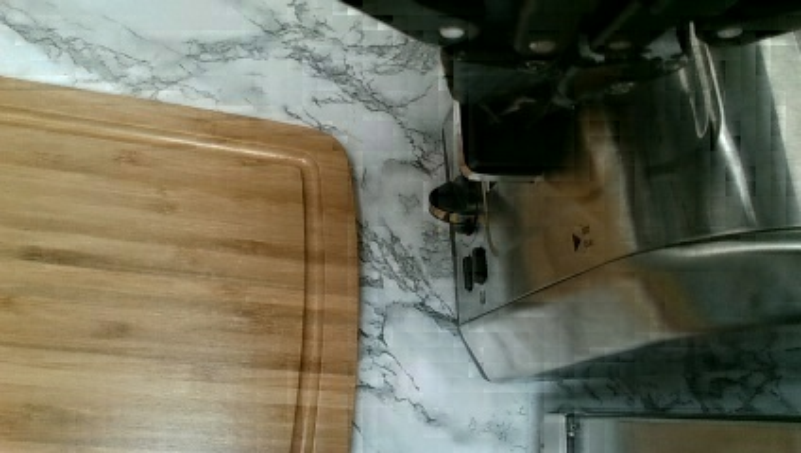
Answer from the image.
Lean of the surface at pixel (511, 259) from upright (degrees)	0
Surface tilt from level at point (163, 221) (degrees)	1
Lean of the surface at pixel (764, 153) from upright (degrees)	67
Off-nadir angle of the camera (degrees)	21
